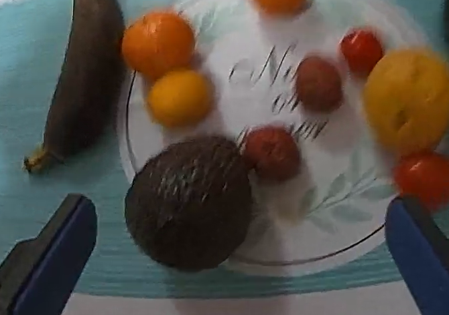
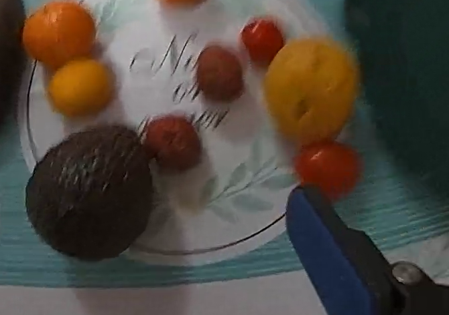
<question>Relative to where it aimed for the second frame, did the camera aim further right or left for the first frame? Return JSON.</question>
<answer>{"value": "left"}</answer>
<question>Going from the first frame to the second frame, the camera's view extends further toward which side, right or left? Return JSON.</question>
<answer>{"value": "right"}</answer>
